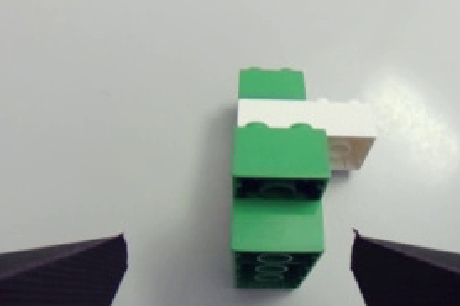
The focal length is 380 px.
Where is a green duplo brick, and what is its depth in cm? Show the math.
Position in the image: (277, 226)
Endpoints: (232, 243), (323, 243)
Apparent size = 323 − 232 = 91 px
True size ≈ 3.0 cm
Depth = focal length × true size / apparent size = 380 × 3.0 / 91 = 12.5 cm
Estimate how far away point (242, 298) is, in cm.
17.6
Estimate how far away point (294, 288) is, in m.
0.174
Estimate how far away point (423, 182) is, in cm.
19.3
